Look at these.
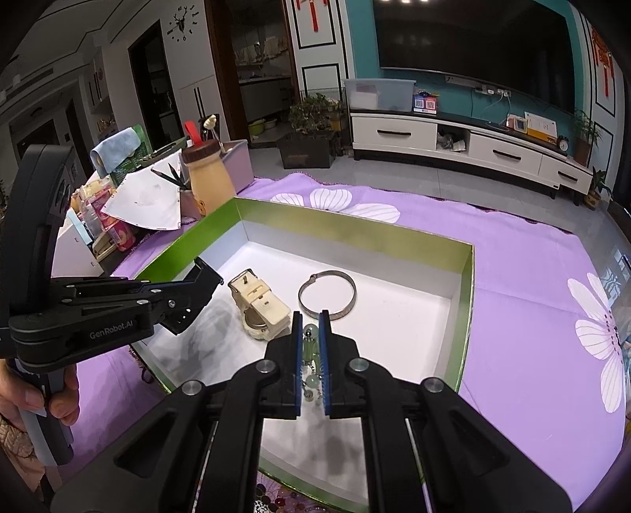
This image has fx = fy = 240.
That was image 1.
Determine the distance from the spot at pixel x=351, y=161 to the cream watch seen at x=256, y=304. 173 cm.
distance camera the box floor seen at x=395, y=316 22 cm.
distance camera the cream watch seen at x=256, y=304 18 cm.
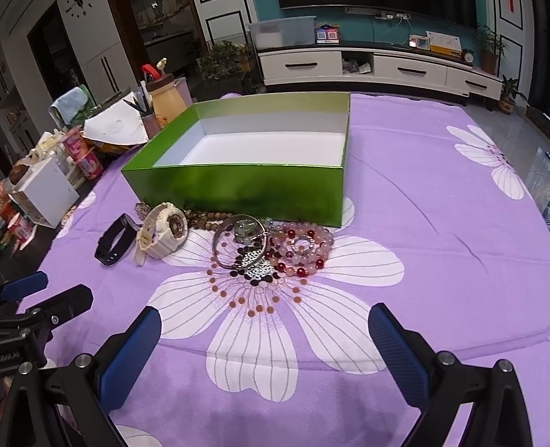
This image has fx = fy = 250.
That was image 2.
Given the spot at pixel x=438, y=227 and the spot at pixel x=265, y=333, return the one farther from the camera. The spot at pixel x=438, y=227.
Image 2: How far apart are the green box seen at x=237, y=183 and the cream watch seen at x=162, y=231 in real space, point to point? 9 cm.
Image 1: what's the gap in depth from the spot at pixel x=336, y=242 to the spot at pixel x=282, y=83 275 cm.
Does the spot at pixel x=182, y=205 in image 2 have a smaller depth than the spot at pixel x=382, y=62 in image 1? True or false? True.
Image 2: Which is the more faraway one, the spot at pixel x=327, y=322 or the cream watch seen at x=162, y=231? The cream watch seen at x=162, y=231.
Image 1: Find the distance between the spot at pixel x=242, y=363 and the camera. 20 cm.
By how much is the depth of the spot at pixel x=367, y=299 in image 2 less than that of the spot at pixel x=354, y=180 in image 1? 127 cm.
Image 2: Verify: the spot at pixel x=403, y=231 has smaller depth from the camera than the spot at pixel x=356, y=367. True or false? False.
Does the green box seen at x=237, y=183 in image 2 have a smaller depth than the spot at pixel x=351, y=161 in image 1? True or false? True.
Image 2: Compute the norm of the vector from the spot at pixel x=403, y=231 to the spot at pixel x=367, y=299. 9 cm.
